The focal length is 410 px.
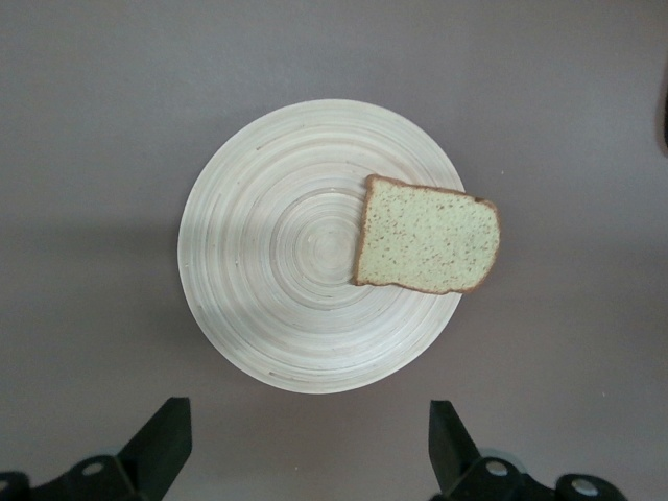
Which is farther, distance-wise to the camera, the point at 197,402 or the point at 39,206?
the point at 197,402

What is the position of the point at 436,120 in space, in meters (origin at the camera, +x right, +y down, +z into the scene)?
(0.107, -0.145, 0.436)

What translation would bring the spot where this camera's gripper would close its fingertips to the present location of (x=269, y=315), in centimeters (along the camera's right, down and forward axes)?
(-6.0, 0.1, 25.7)

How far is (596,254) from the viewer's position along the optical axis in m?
0.53

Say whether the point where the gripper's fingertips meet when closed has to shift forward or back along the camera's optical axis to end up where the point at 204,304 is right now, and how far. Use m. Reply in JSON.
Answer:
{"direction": "forward", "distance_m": 0.223}

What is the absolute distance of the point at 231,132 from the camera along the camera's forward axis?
389 mm

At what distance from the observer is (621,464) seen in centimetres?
64.0

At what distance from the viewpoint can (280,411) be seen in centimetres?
47.1

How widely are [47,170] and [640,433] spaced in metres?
0.86

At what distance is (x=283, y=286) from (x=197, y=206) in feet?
0.39

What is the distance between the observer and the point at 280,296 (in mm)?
424

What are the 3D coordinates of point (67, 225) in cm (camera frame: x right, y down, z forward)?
(-25.0, -2.7, 37.1)

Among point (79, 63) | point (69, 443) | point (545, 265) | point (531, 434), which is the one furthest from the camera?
point (531, 434)

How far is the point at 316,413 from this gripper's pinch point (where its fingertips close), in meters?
0.34

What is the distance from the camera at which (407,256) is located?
0.42m

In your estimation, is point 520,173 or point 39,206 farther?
point 520,173

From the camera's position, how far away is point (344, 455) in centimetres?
50.6

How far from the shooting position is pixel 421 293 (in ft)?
1.48

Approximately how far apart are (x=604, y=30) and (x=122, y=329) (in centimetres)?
61.9

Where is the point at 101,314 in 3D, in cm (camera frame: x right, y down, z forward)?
(-23.3, 5.9, 39.7)

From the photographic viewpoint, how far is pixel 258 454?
0.48 meters

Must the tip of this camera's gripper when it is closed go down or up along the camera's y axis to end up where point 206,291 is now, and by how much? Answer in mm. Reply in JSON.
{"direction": "up", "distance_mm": 27}

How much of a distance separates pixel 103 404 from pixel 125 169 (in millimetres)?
243

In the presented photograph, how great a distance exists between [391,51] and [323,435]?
17.37 inches

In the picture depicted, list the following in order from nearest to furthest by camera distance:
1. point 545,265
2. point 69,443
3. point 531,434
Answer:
point 69,443
point 545,265
point 531,434

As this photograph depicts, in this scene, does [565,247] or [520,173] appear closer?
[520,173]

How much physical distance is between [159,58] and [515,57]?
365mm
